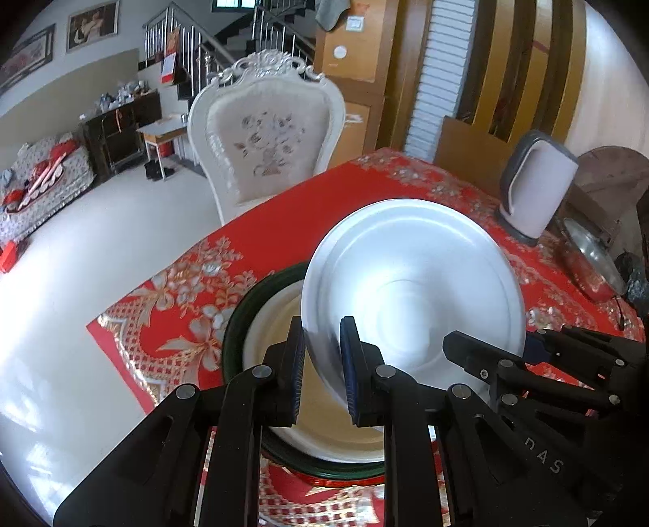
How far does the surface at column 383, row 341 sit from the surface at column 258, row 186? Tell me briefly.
I'd say 72.3 cm.
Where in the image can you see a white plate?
column 418, row 280
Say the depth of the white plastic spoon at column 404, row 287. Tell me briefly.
I don't see the white plastic spoon anywhere in the frame.
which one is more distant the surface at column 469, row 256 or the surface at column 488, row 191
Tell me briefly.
Farther: the surface at column 488, row 191
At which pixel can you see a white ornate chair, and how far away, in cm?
column 264, row 138, 66.7 cm
